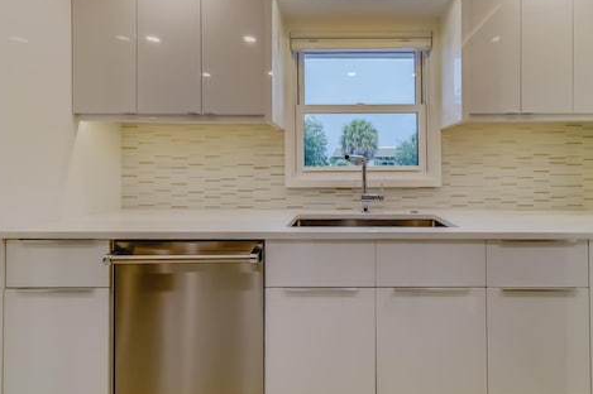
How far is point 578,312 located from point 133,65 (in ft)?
7.05

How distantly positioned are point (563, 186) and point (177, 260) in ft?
6.84

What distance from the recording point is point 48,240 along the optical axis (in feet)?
4.90

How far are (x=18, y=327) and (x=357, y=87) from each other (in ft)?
6.47

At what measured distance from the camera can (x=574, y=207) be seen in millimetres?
2181

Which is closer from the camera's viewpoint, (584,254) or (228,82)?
(584,254)

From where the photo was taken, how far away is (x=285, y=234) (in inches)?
59.3

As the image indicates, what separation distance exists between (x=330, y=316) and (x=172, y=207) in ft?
3.84

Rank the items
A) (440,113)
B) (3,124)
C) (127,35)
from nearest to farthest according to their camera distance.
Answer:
1. (3,124)
2. (127,35)
3. (440,113)

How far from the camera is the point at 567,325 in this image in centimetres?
151

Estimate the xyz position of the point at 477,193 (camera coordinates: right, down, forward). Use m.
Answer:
(1.02, -0.02, 2.20)

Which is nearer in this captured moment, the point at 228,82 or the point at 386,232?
the point at 386,232

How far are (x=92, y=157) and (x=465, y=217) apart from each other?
6.28 feet

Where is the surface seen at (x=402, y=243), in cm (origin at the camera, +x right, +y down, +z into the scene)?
(41, 17, 151)

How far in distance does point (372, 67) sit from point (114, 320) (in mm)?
1841

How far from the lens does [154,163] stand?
7.24 ft

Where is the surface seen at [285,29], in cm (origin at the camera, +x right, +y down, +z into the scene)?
(-7, -96, 213)

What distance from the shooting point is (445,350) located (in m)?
1.52

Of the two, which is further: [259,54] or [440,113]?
[440,113]

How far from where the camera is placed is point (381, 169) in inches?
88.4

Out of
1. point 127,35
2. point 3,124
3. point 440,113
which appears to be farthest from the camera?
point 440,113

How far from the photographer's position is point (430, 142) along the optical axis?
7.24ft

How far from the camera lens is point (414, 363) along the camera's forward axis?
5.00 ft
